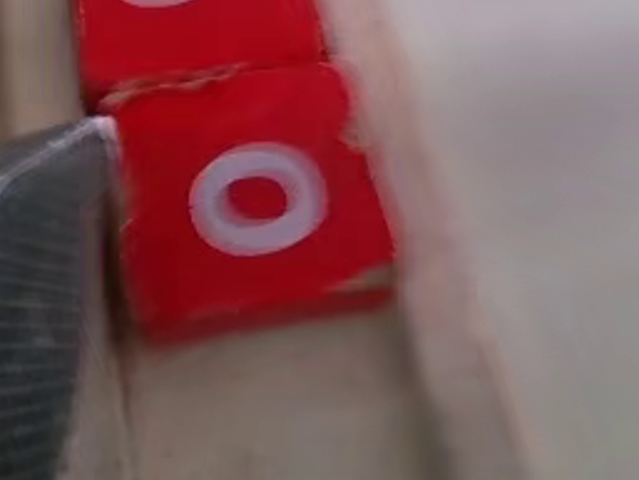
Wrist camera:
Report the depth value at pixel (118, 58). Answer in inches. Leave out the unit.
4.6
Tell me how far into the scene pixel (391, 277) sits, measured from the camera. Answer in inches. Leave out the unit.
4.4
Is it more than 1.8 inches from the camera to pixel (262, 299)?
Yes.
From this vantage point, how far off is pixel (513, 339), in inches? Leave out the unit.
4.6
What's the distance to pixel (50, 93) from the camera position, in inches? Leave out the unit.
4.7
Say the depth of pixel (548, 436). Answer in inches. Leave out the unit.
4.4
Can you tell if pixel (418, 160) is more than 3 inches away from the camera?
Yes.
